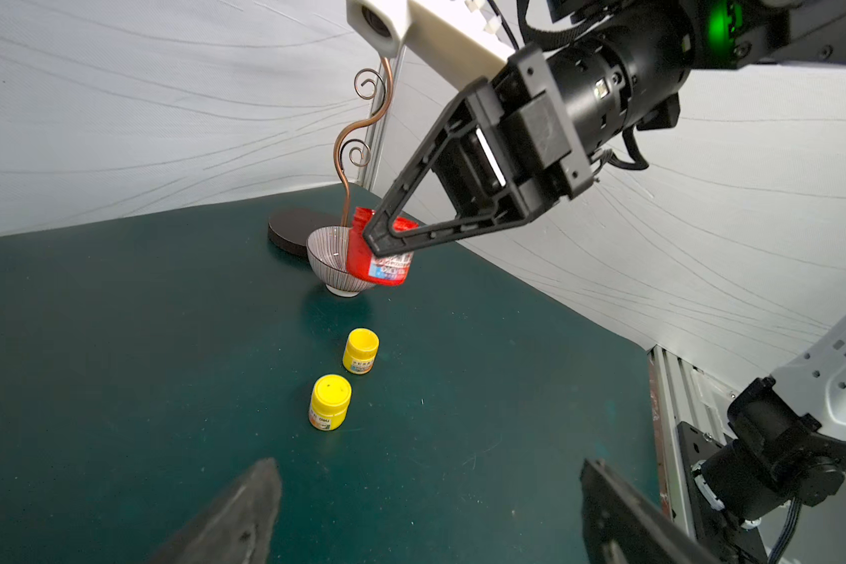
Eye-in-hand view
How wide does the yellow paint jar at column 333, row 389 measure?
32 mm
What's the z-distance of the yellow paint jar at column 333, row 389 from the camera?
296 mm
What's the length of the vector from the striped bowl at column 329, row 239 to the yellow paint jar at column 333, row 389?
232 mm
